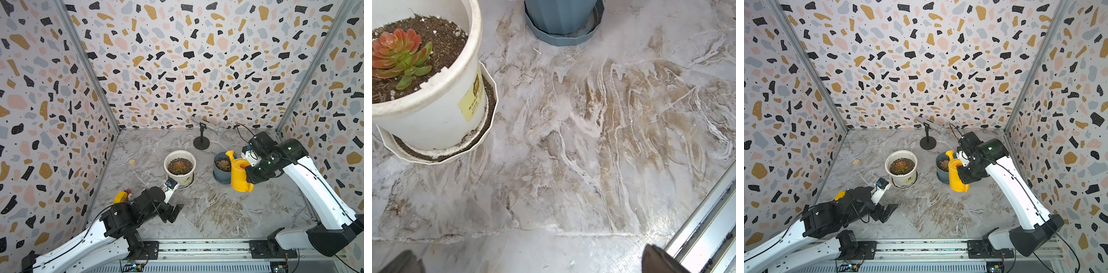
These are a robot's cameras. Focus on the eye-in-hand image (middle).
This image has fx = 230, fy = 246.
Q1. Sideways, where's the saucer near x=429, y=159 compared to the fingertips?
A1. 13.5 cm to the left

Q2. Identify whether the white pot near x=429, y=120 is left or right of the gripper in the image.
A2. left

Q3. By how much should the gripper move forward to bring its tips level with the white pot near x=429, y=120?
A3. 14.2 cm

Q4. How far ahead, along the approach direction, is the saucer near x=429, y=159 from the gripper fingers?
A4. 18.9 cm

